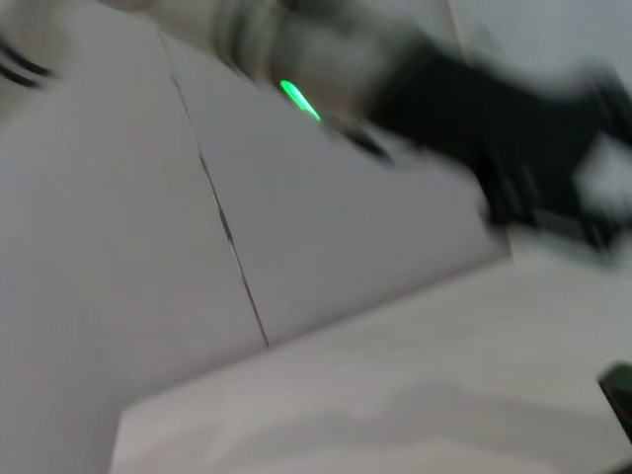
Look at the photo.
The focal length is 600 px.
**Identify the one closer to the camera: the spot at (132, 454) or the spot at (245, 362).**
The spot at (132, 454).

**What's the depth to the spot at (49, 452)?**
74.2 cm.

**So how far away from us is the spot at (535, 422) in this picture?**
46.6 cm.

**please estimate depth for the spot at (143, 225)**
74.3 cm.

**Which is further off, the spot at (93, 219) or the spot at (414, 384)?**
The spot at (93, 219).

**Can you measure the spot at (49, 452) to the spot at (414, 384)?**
47.0 cm.

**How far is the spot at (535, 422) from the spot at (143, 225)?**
50.1 cm.

